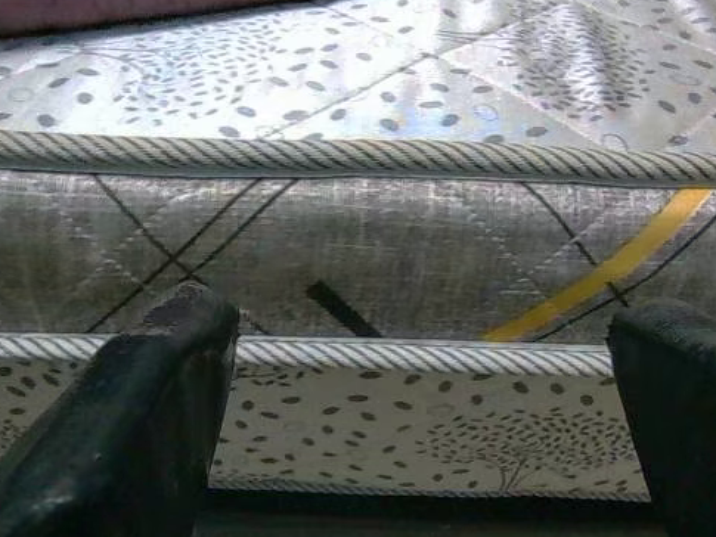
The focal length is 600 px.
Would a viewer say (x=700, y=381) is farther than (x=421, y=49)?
No

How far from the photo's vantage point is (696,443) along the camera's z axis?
7.2cm

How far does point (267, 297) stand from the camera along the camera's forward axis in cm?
20.7

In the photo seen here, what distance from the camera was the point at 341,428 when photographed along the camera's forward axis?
262mm

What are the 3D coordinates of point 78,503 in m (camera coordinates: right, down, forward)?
(-0.025, 0.021, 0.055)

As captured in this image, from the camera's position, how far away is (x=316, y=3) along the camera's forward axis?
28.7cm

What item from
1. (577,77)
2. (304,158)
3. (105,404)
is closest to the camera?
(105,404)

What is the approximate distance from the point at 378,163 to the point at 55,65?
0.142m

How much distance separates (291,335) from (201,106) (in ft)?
0.295

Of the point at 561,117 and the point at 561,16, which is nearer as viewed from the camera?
the point at 561,117

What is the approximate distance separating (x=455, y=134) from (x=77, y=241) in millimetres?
131

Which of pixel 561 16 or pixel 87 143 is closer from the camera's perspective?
pixel 87 143

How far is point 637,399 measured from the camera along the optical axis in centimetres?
9.0

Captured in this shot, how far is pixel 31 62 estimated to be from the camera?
0.243 meters

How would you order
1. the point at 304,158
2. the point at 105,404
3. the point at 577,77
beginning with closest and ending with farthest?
the point at 105,404 → the point at 304,158 → the point at 577,77

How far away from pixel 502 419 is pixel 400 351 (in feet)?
0.241

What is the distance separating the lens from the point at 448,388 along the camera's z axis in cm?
23.8

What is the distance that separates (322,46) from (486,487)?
0.232 metres

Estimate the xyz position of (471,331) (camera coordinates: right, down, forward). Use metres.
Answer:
(0.041, 0.022, 0.212)

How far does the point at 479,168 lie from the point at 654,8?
173 mm

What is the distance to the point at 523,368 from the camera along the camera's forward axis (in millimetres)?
210

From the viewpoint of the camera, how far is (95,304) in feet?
0.678

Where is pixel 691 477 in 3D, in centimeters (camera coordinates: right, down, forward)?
(4.2, 2.7, 7.4)
